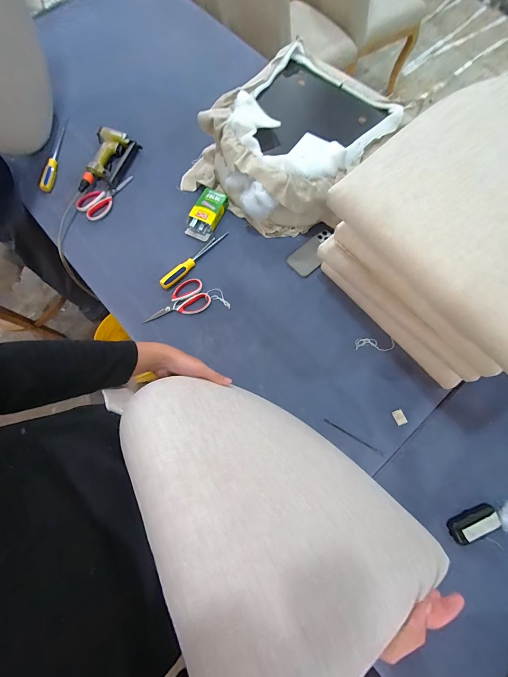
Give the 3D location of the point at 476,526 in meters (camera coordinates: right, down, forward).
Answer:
(0.480, 0.406, 0.602)

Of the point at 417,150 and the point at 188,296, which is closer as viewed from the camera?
the point at 417,150

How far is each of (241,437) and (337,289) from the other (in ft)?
1.79

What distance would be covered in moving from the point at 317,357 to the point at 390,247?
0.32 m

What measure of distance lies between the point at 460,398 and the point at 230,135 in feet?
2.99

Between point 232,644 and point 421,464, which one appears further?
point 421,464

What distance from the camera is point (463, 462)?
65.5 cm

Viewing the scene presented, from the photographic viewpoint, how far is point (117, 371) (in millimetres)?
476

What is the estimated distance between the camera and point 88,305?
1416 millimetres

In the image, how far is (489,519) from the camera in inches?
23.73

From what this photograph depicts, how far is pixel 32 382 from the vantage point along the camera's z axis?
40.2 centimetres

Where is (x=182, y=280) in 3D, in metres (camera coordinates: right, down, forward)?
(-0.202, -0.163, 0.786)

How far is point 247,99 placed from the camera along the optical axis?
2.558ft

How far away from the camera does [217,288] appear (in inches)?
30.72

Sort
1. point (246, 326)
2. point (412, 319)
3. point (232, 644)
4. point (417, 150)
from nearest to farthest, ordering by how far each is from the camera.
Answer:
point (232, 644) → point (417, 150) → point (412, 319) → point (246, 326)

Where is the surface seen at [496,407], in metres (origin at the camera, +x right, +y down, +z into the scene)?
(0.604, 0.173, 0.696)

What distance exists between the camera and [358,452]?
0.67 m

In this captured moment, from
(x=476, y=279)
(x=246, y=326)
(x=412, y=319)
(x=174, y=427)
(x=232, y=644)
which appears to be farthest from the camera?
(x=246, y=326)

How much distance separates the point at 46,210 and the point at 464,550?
57.60 inches

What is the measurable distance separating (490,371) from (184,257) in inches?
31.12

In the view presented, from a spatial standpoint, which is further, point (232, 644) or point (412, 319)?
point (412, 319)

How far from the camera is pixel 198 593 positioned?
0.20 meters

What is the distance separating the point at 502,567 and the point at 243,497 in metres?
0.71
